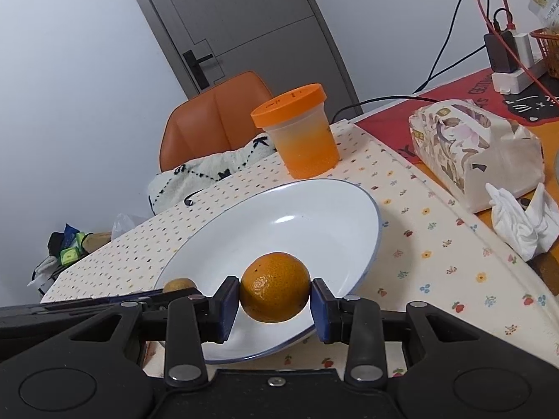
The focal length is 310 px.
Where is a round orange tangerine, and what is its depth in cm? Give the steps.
Location: (275, 286)
Endpoints: (275, 252), (275, 323)
Apparent size = 323 − 252 = 71 px
Physical size ≈ 3.1 cm
Distance from the camera = focal length × physical size ÷ apparent size = 310 × 3.1 ÷ 71 = 13.5 cm
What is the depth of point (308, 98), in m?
0.36
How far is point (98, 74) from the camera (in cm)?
147.0
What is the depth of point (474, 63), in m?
0.67
